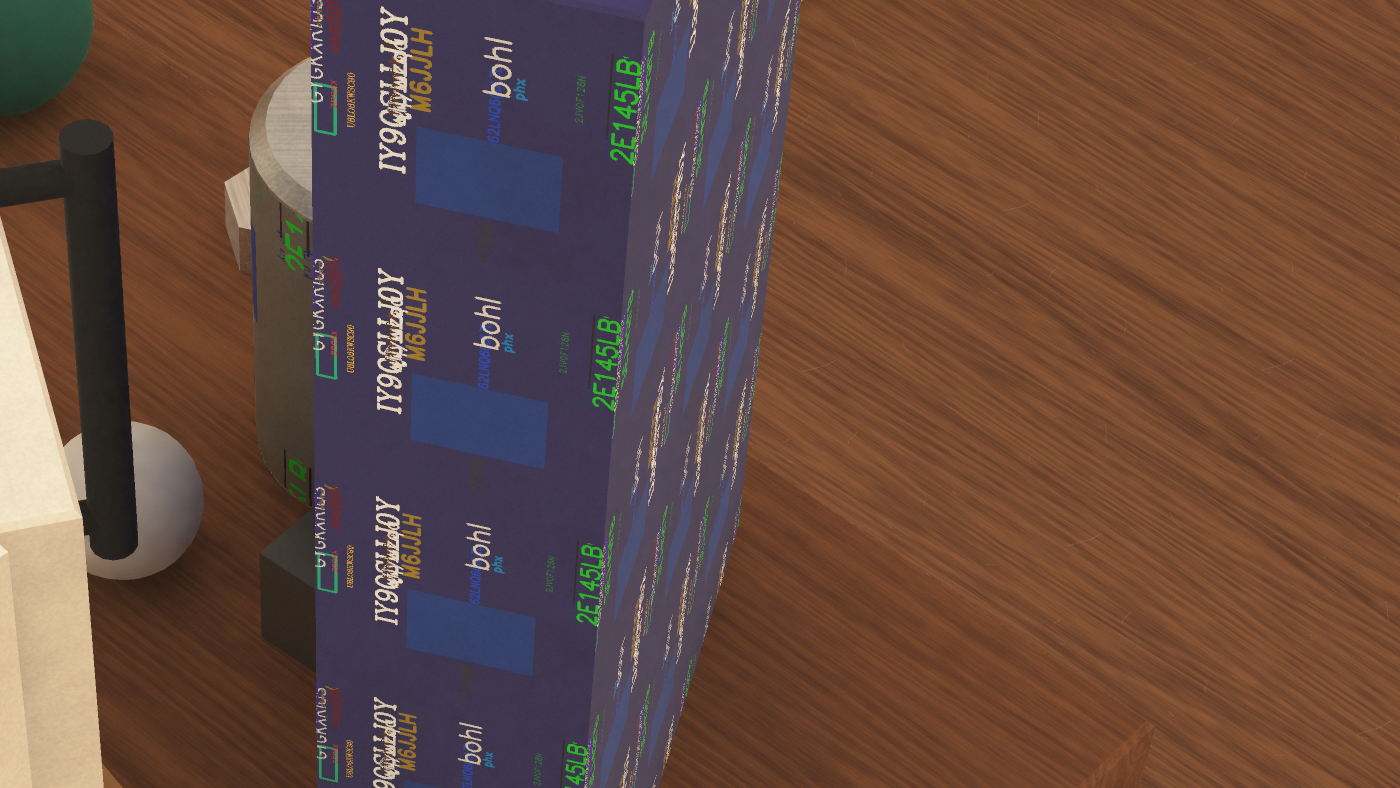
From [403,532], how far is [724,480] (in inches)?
7.88

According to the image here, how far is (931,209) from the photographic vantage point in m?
2.257

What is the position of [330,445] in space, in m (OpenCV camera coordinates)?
(-0.068, 0.010, 0.655)

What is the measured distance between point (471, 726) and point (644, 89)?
0.171 meters

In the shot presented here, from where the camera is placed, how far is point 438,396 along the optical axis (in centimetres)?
63.9

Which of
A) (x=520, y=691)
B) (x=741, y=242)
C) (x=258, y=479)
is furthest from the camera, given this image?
(x=258, y=479)

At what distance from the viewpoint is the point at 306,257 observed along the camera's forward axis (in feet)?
2.777

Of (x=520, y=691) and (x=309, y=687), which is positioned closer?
(x=520, y=691)

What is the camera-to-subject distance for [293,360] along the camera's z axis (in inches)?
34.48

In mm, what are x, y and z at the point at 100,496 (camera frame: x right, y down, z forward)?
(-133, 23, 783)

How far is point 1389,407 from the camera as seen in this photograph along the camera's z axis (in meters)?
2.162

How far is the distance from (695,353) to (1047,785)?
0.619 feet

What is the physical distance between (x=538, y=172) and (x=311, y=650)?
303mm

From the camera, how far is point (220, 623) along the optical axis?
2.907 ft

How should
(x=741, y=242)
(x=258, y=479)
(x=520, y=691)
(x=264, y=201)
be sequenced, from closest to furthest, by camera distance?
(x=520, y=691), (x=741, y=242), (x=264, y=201), (x=258, y=479)

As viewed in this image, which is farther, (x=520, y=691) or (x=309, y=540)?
(x=309, y=540)

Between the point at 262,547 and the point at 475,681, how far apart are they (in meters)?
0.223

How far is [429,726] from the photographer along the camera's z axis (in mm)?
706

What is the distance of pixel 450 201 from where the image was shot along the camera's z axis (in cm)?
60.4

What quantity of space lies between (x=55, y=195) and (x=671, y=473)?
0.456 ft

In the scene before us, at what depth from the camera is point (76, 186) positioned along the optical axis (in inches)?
28.21

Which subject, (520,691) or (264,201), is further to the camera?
(264,201)

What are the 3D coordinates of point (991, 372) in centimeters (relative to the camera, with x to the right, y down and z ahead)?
(17.8, -1.3, 215.8)
